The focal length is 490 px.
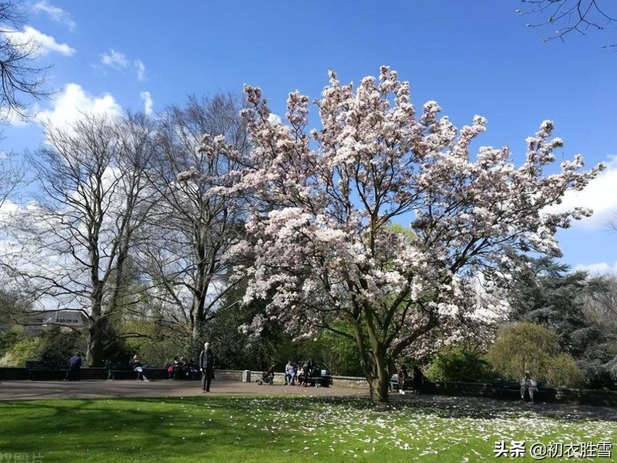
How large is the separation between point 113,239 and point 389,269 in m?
20.3

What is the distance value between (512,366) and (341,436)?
16818 mm

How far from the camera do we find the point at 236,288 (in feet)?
93.9

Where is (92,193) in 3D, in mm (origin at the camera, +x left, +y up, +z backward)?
(12527, 2226, -28364)

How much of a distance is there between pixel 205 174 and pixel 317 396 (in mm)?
13687

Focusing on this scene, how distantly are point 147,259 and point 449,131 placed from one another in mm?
19692

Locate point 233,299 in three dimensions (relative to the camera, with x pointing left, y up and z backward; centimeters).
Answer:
(442, -399, -2897)

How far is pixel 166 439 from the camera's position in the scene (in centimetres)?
807

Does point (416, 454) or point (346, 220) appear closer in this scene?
point (416, 454)

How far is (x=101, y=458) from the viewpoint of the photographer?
6.81 m

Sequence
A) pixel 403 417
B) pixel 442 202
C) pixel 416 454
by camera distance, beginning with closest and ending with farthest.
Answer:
pixel 416 454 → pixel 403 417 → pixel 442 202

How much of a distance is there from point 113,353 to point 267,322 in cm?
1734

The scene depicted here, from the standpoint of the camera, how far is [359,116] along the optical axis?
519 inches

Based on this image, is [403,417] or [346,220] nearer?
[403,417]

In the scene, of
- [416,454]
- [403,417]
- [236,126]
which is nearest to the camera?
[416,454]

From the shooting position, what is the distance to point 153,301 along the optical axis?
30036 mm

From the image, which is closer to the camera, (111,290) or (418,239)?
(418,239)

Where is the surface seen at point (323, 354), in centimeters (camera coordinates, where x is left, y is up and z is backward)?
(-83, -666, -2654)

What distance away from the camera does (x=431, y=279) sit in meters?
12.3

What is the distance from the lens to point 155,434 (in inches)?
333

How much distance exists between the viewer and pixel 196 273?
27.8 metres

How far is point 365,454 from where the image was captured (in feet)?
24.4

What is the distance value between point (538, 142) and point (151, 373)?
65.3ft
